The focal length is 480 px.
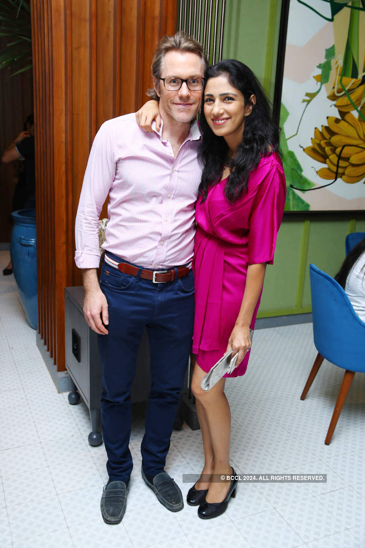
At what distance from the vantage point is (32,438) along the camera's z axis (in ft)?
7.72

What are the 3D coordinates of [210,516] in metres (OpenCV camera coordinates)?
(0.11, 0.96, 1.91)

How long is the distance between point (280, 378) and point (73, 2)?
7.95ft

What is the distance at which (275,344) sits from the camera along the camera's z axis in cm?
365

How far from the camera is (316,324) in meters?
2.61

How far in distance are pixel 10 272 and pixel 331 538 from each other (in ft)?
13.2

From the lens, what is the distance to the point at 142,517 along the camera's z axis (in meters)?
1.90

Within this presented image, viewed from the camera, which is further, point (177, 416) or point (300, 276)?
point (300, 276)

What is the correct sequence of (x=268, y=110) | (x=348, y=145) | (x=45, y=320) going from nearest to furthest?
1. (x=268, y=110)
2. (x=45, y=320)
3. (x=348, y=145)

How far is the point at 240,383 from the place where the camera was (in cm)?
302

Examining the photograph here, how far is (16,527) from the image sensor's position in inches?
71.5

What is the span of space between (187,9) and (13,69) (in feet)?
12.1

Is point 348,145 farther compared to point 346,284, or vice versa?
point 348,145

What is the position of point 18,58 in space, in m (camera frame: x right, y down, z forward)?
(-1.18, -1.56, 3.49)

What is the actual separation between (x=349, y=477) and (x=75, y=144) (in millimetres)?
2118

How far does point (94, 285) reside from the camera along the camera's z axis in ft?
5.78

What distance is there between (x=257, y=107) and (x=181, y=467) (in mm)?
1574

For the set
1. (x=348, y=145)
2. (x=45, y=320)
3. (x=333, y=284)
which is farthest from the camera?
(x=348, y=145)

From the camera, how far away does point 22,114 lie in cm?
574

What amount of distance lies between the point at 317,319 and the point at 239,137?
125cm

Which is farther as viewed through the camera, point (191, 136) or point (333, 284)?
point (333, 284)

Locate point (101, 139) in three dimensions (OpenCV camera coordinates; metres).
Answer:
(-0.28, -0.47, 1.69)

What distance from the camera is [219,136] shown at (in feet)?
5.77
